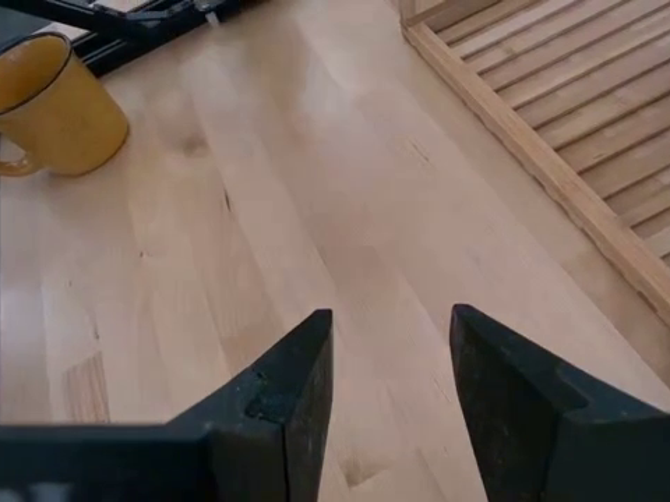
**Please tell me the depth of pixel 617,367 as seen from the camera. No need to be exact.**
Roughly 10 inches

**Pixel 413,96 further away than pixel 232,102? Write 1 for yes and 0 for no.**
0

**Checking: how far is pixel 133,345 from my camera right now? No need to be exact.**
Roughly 14 inches

